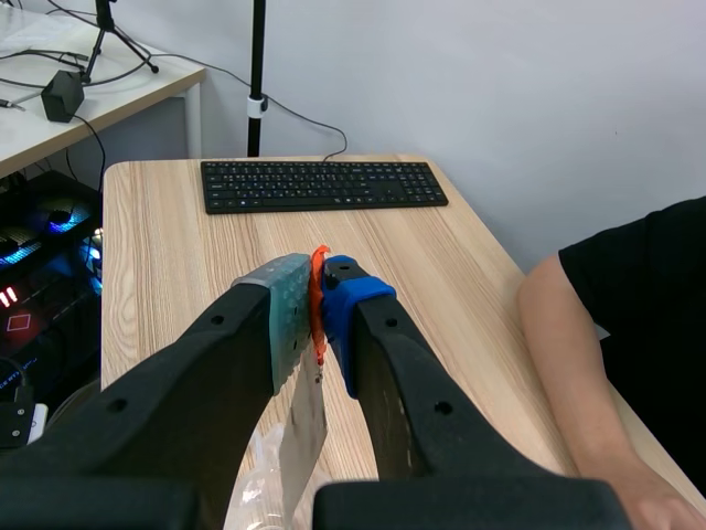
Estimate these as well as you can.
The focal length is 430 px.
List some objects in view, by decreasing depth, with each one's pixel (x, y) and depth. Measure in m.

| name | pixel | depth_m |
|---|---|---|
| black cube | [63, 95] | 0.696 |
| black keyboard | [247, 187] | 0.677 |

